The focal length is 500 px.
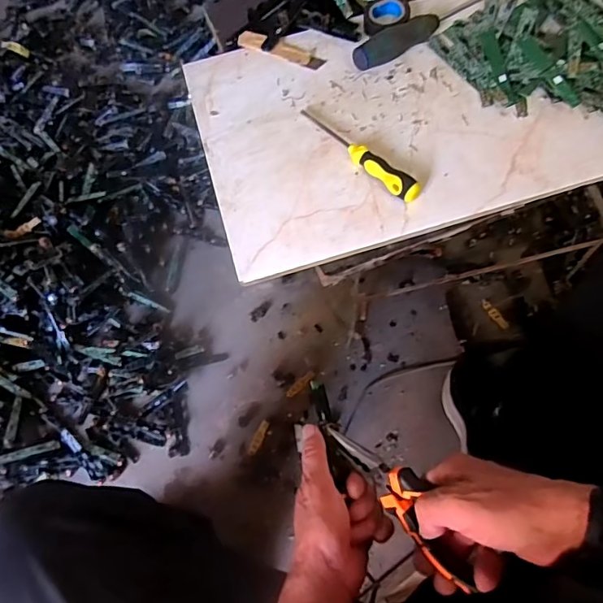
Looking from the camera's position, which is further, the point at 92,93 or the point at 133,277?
the point at 92,93

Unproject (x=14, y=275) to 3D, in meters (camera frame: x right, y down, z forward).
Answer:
(-0.503, -0.045, 0.876)

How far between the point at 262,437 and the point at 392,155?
52.3 centimetres

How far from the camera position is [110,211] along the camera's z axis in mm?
950

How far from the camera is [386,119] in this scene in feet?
1.703

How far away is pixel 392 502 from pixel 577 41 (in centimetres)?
48.0

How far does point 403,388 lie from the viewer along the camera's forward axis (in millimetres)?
857

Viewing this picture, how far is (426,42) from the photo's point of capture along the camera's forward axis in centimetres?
55.0

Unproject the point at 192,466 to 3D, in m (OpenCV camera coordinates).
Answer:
(-0.180, 0.271, 0.824)

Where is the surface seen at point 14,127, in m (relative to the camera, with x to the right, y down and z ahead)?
(-0.617, -0.372, 1.073)

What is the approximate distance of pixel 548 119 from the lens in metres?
0.504

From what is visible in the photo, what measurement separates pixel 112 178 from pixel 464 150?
0.744 metres

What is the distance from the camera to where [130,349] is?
2.860ft

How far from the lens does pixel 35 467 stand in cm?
80.5

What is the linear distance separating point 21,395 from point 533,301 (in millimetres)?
906

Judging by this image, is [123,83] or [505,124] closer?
[505,124]

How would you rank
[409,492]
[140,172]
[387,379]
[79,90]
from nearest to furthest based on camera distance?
[409,492], [387,379], [140,172], [79,90]

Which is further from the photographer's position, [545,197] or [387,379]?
[387,379]

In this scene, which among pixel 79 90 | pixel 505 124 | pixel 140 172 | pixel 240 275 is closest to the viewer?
pixel 240 275

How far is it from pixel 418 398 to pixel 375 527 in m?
0.468

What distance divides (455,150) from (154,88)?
2.763ft

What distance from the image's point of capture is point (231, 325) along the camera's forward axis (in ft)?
3.026

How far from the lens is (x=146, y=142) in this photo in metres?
1.045
